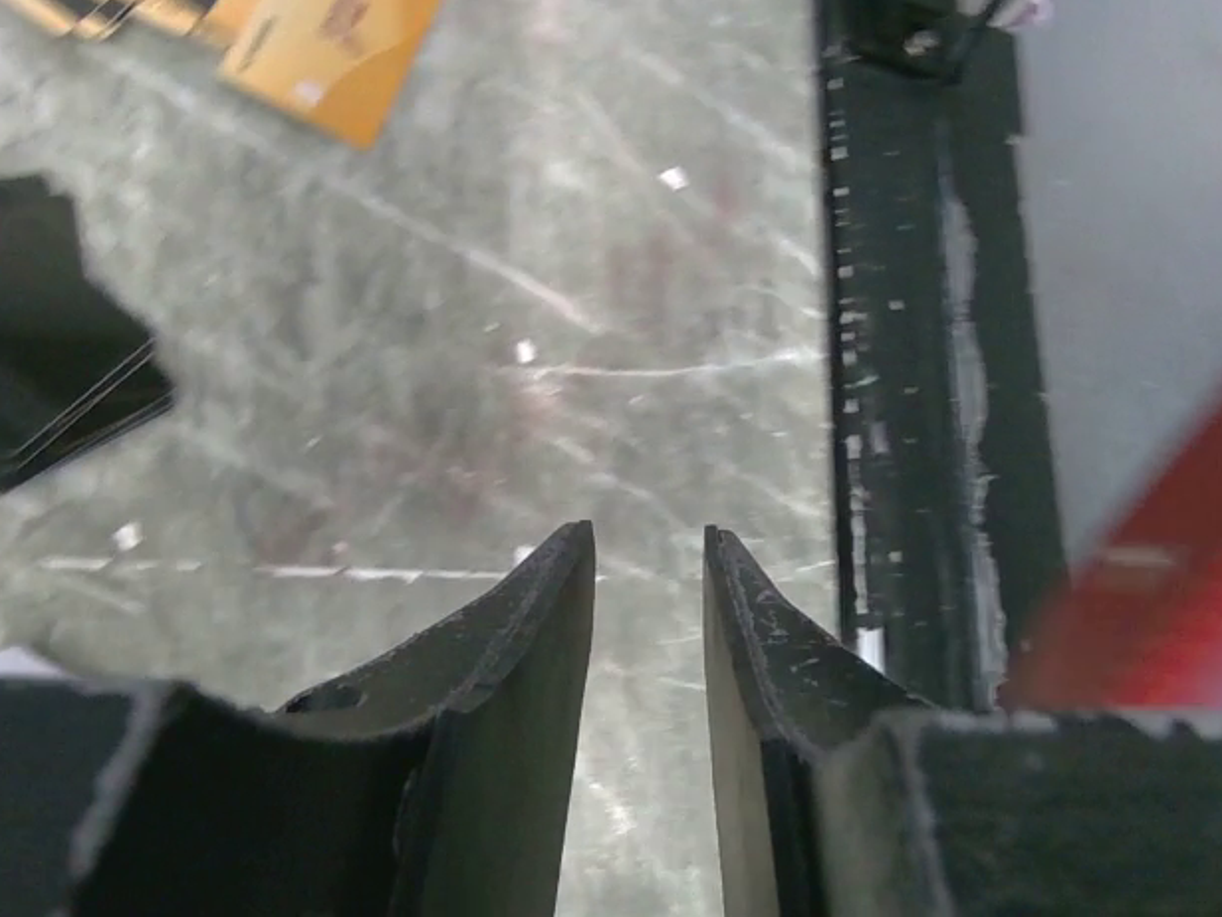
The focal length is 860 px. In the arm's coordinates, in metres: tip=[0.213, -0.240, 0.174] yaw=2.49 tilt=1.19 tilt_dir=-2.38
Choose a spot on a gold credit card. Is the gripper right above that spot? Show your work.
Gold credit card: at (318, 58)
Where the gripper would land: (488, 614)
Offset right in the picture ~ -0.078 m
Offset up in the picture ~ 0.198 m
Picture right, in the arm's axes = (cos(yaw), sin(yaw)) = (cos(2.49), sin(2.49)) = (-0.795, 0.606)
Picture up, in the arm's axes = (-sin(yaw), cos(yaw)) = (-0.606, -0.795)
Move = offset right * picture right + offset up * picture up = -0.078 * (-0.795, 0.606) + 0.198 * (-0.606, -0.795) = (-0.058, -0.205) m
Goal = tip + move = (0.213, -0.240) + (-0.058, -0.205) = (0.155, -0.445) m
Length of the move = sqrt((-0.058)**2 + (-0.205)**2) = 0.213 m
Lined up (within 0.02 m)? 0.213 >= 0.02, so no
